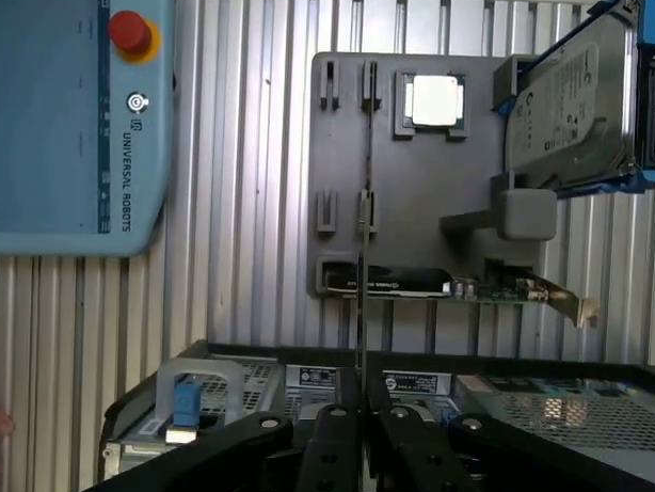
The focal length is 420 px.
Range to the gray parts tray seen at column 413, row 196 (cm)? Reply in plain English. -> The gray parts tray seen at column 413, row 196 lies at roughly 37.0 cm from the camera.
How far does the hard drive seen at column 574, row 98 lie from the point of view of this shot (cm)? Reply in plain English. -> The hard drive seen at column 574, row 98 has a depth from the camera of 27.0 cm.
Between the hard drive seen at column 574, row 98 and the gray parts tray seen at column 413, row 196, what's the distance (cm)? Reply in plain English. -> The straight-line distance between the hard drive seen at column 574, row 98 and the gray parts tray seen at column 413, row 196 is 14.1 cm.
Depth-wise, how much farther is the spot at column 458, row 375 than the spot at column 545, row 211 (cm)? Reply in plain English. -> Subtracting the depth of the spot at column 545, row 211 from that of the spot at column 458, row 375 gives 12.7 cm.
The spot at column 545, row 211 is how far from the spot at column 623, row 317 (cm)? Reply in plain English. -> The estimated distance from the spot at column 545, row 211 to the spot at column 623, row 317 is 23.1 cm.
The processor chip seen at column 432, row 100 vs the spot at column 541, row 158: is the first one nearer the camera? -> no
Estimate the distance that separates the spot at column 440, row 112 and the processor chip seen at column 432, row 100. I need it in cm. Reply in plain English. -> A straight line from the spot at column 440, row 112 to the processor chip seen at column 432, row 100 would be 1.2 cm long.
